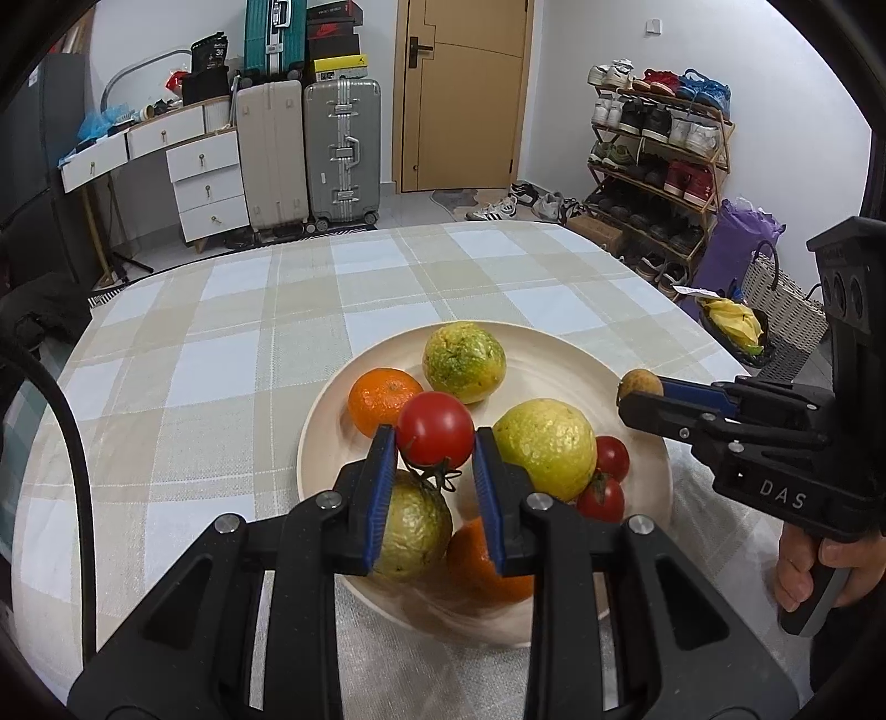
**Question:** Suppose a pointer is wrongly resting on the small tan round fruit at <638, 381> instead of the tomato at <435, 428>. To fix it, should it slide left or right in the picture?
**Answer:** Left

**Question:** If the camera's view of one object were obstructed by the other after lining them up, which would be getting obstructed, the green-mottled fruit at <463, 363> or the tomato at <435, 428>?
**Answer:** The green-mottled fruit

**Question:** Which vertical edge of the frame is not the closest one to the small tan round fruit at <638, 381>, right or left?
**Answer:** Left

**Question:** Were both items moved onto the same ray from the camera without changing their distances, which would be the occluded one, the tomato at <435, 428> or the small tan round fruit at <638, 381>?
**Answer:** The small tan round fruit

